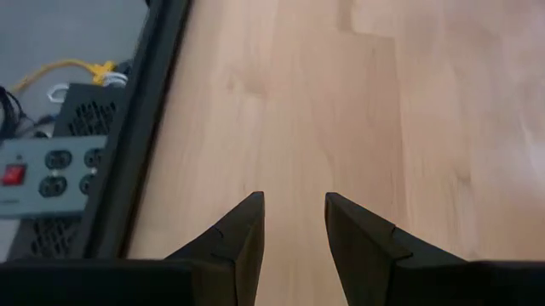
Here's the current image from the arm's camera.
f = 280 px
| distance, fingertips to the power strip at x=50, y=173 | 5 in |
